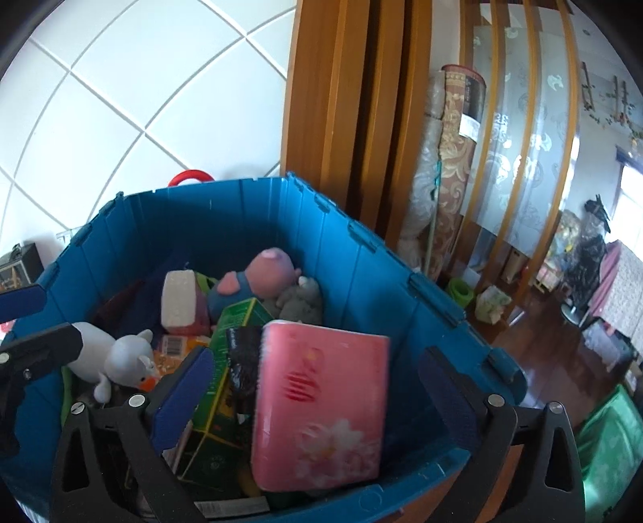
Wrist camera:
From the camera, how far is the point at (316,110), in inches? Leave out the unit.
23.8
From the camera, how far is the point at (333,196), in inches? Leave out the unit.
30.0
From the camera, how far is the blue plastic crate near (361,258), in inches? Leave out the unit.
10.9
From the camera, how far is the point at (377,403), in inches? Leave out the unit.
6.0
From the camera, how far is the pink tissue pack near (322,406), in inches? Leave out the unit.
5.6
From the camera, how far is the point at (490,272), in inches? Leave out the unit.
40.3
